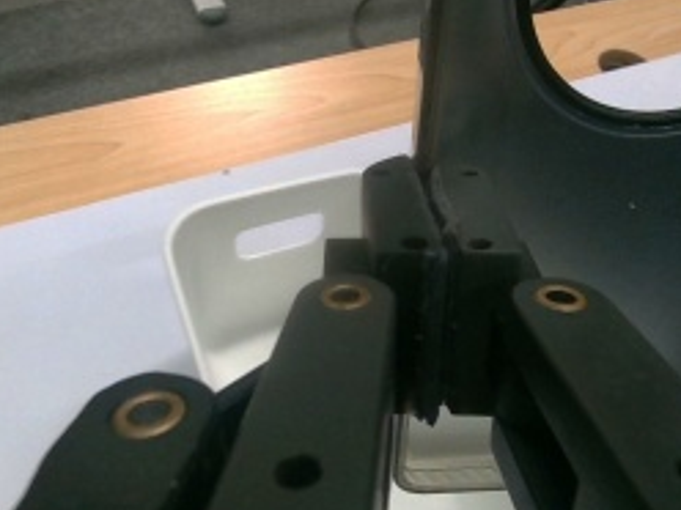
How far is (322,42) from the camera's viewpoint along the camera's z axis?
1.399 metres

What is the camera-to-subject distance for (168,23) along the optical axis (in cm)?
138.9

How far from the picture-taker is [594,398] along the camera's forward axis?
0.196 ft

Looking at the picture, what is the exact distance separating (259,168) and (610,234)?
25.6 cm

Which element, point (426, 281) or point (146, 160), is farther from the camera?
point (146, 160)

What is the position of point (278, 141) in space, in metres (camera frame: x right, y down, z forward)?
(-0.041, -0.077, 0.407)

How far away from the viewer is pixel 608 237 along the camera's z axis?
14.2 centimetres

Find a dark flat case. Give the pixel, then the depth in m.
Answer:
(646, 207), 0.135 m

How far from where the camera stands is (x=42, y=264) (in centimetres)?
32.0

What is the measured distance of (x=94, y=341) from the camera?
11.76 inches

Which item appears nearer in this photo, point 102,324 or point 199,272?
point 199,272

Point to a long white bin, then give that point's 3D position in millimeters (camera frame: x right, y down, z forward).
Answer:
(210,289), at (-57, 15, 269)

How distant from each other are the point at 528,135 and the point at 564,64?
0.405 meters

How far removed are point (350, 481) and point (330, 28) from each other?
58.61 inches

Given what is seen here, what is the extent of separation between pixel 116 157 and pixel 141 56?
3.413 feet

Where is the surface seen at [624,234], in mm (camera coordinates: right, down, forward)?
(69, -5, 141)

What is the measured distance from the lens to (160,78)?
128.6cm

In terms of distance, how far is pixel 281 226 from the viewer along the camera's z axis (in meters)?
0.342

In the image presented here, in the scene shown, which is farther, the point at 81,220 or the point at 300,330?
the point at 81,220
